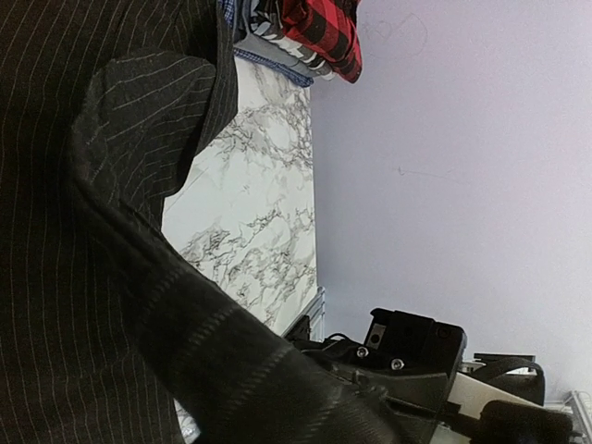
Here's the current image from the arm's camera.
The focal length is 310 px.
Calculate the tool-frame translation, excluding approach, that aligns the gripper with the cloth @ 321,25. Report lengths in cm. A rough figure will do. You'd move 2 centimetres right and 17 centimetres up.
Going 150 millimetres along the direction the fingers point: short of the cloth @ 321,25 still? Yes
